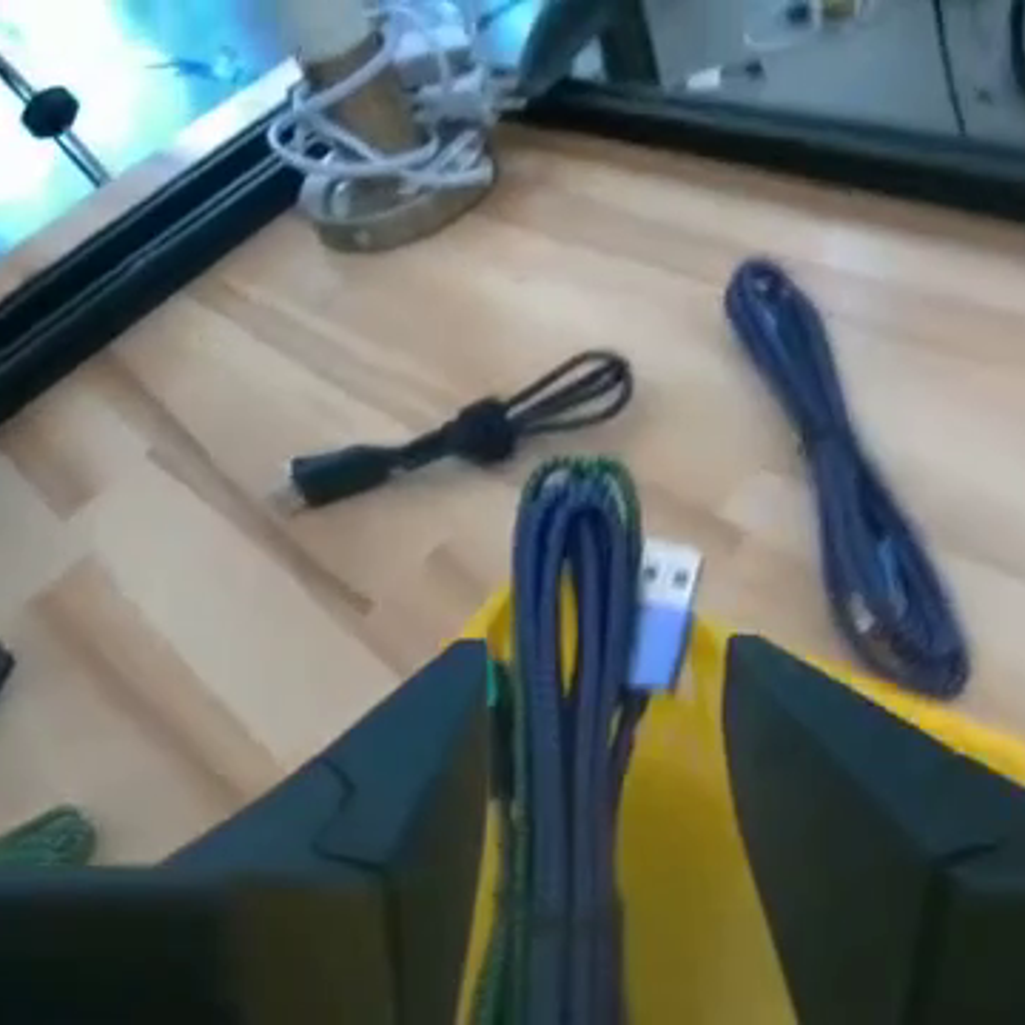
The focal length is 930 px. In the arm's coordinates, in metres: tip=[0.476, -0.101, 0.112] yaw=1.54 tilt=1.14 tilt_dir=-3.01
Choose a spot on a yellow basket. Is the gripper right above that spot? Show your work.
Yellow basket: pixel (707, 978)
Going straight down, the gripper lands at: (756, 976)
Offset right in the picture ≈ -0.011 m
Offset up in the picture ≈ 0.001 m
Picture right, in the arm's axes = (cos(yaw), sin(yaw)) = (cos(1.54), sin(1.54)) = (0.031, 1.000)
Picture up, in the arm's axes = (-sin(yaw), cos(yaw)) = (-1.000, 0.031)
Move = offset right × picture right + offset up × picture up = -0.011 × (0.031, 1.000) + 0.001 × (-1.000, 0.031) = (-0.001, -0.011) m
New position = tip + move = (0.476, -0.101) + (-0.001, -0.011) = (0.475, -0.112) m
Distance to move = √((-0.001)² + (-0.011)²) = 0.011 m
Lined up (within 0.02 m)? 0.011 < 0.02, so yes
